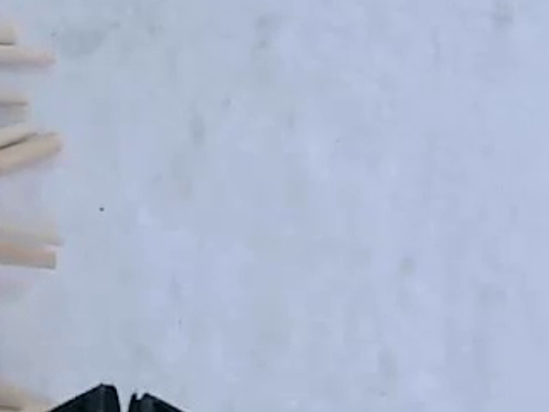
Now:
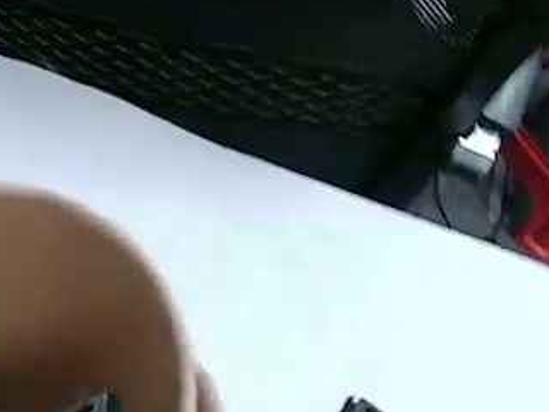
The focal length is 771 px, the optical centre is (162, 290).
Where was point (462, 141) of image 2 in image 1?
out of view
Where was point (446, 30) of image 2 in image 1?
out of view
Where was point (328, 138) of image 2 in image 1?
out of view
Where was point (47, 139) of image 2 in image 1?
out of view
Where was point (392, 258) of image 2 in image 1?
out of view
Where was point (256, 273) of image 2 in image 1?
out of view
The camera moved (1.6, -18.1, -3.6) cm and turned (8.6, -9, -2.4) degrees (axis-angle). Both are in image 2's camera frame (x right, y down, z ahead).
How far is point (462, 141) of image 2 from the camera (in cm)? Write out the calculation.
Match in image 1: out of view, so can't triangulate
Depth by eye ≈ 60.0 cm
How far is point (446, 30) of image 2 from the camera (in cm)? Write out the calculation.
Match in image 1: out of view, so can't triangulate
Depth by eye ≈ 49.2 cm
